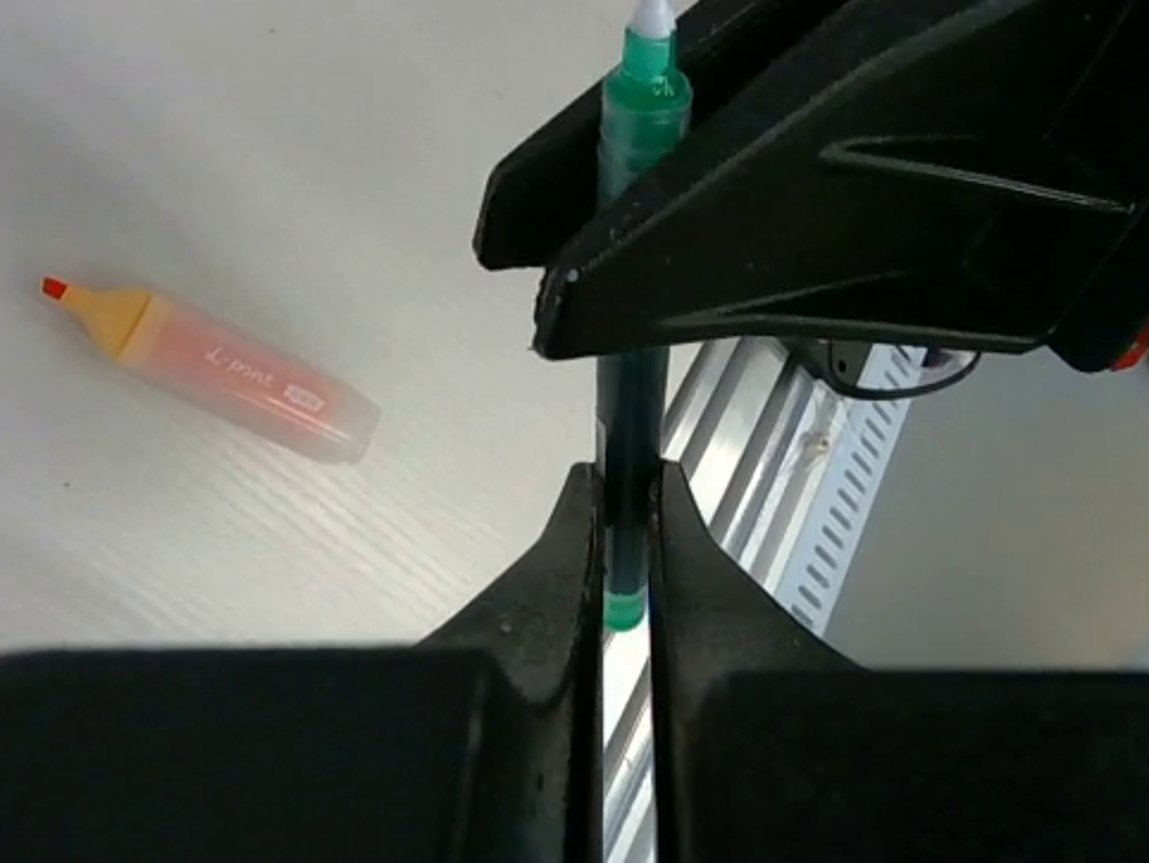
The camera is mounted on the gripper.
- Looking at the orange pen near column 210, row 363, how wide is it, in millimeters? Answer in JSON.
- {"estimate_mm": 25}
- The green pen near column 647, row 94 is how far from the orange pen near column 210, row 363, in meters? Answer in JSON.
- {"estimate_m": 0.225}
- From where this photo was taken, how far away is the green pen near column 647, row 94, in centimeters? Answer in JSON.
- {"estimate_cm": 9.7}
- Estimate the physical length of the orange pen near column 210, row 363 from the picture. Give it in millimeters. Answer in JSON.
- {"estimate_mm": 105}
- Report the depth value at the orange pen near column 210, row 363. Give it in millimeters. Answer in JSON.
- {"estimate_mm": 280}
